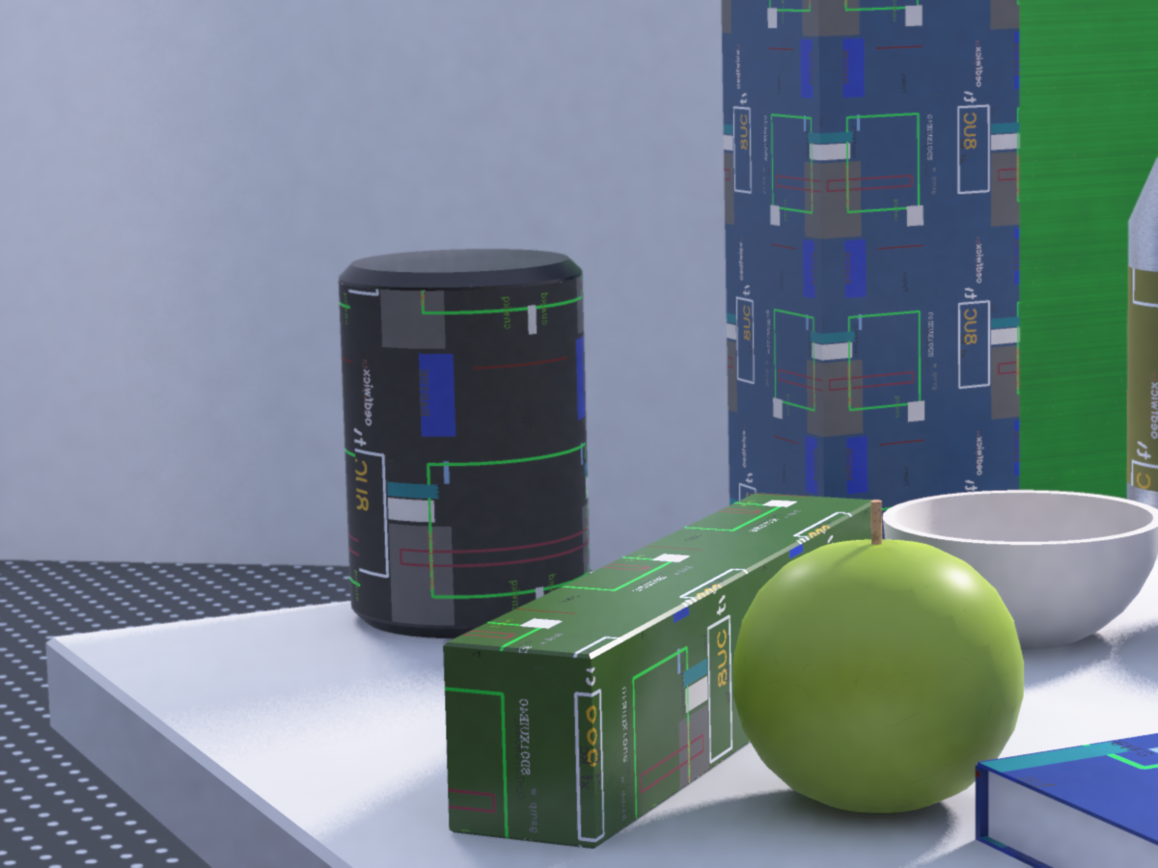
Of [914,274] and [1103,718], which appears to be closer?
[1103,718]

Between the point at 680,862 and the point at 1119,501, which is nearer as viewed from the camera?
the point at 680,862

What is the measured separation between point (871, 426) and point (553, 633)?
256 mm

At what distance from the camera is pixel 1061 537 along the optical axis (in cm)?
89.5

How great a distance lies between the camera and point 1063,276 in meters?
2.307

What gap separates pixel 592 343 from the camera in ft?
13.848

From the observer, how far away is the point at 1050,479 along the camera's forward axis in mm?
2328

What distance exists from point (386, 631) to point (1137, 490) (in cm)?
28.0

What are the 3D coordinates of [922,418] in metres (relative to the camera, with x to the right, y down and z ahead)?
(0.108, -0.005, 0.926)

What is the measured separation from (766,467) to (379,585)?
0.140m

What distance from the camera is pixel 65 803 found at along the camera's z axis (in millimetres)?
3166

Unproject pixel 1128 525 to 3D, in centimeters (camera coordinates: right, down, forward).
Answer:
(16.4, 2.7, 87.8)

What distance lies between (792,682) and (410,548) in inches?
8.97

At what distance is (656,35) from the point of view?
4.129 meters

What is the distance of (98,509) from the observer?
4414mm

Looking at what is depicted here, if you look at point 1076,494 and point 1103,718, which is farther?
point 1076,494

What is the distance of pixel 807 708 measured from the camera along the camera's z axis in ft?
2.197
